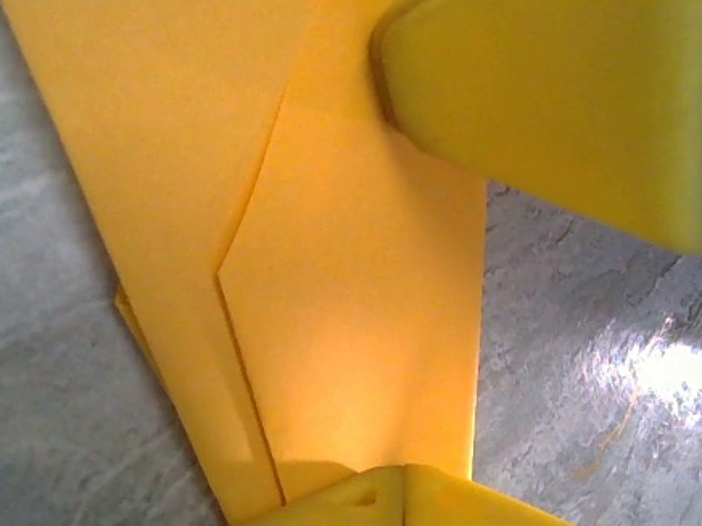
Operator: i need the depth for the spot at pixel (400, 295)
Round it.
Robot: 9 cm
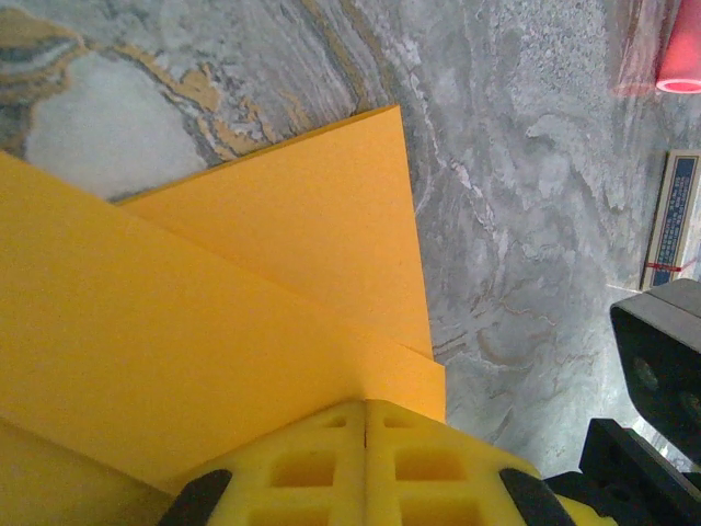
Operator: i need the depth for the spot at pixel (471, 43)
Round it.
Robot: 10 cm
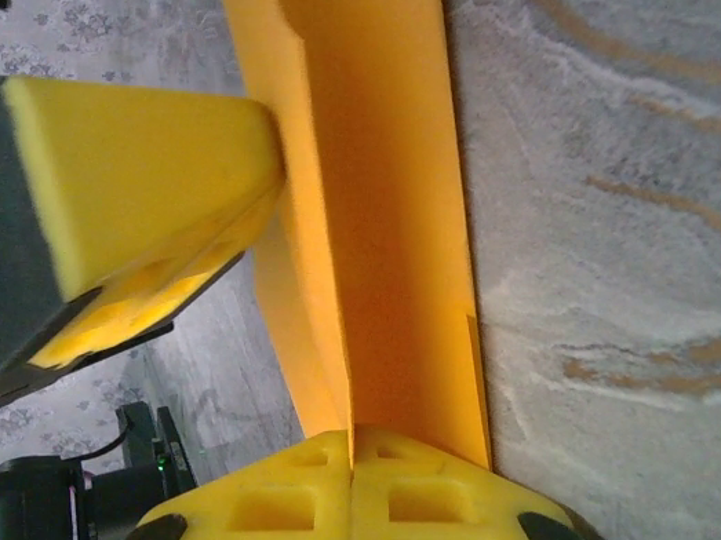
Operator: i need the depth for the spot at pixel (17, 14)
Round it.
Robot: 55 cm
